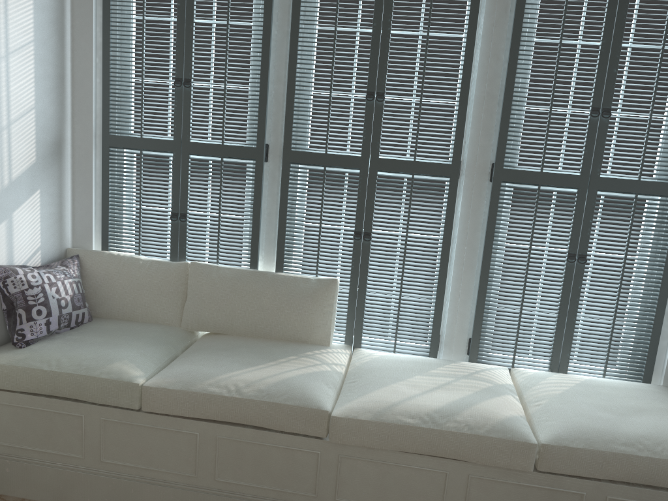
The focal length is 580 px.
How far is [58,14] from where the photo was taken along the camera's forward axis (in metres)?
2.80

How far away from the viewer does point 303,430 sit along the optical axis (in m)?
2.27

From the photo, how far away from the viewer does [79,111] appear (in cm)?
300

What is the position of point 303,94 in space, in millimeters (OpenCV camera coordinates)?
(-146, -750, 2788)

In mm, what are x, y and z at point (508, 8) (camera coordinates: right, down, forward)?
(796, -1106, 2640)

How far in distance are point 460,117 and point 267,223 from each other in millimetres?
1091

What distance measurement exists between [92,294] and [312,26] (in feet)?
5.73

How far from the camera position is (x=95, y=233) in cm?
314

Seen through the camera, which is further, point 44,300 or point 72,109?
point 72,109

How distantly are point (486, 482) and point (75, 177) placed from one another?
2484mm

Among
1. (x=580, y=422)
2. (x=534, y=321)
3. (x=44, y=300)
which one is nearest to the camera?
(x=580, y=422)

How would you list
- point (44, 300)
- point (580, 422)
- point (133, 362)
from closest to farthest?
point (580, 422) → point (133, 362) → point (44, 300)

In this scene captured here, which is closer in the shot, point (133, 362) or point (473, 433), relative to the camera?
point (473, 433)

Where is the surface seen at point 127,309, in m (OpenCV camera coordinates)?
(-1.06, 0.30, 2.96)

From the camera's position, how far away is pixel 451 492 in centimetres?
223

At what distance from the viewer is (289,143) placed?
284cm

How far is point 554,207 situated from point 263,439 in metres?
1.67

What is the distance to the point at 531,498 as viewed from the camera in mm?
2191

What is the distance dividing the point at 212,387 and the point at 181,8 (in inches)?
71.2

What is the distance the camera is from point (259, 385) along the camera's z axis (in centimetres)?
236

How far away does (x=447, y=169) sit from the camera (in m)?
2.75

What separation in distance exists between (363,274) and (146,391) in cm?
116

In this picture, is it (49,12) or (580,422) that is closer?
(580,422)
